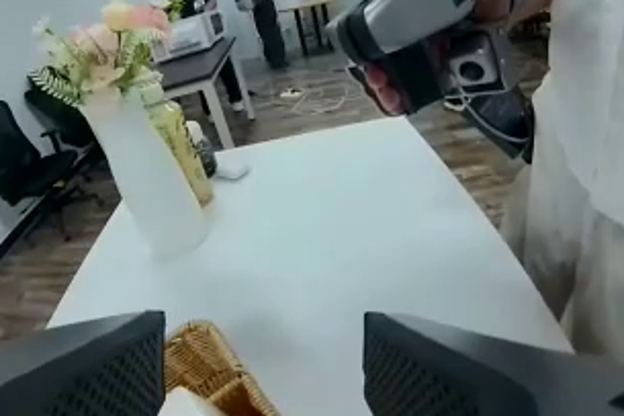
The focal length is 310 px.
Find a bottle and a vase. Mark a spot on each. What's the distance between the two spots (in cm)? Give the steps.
Bottle: pixel (168, 115), depth ~ 43.6 cm
Vase: pixel (158, 199), depth ~ 38.7 cm
Gap across the image ~ 11.8 cm
Depth gap = 43.6 - 38.7 = 4.9 cm
Straight-line distance = sqrt(gap across the image**2 + depth gap**2) = sqrt(11.8**2 + 4.9**2) = 12.8 cm
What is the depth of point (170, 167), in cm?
39.7
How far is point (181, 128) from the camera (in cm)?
45.0
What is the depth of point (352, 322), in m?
0.287
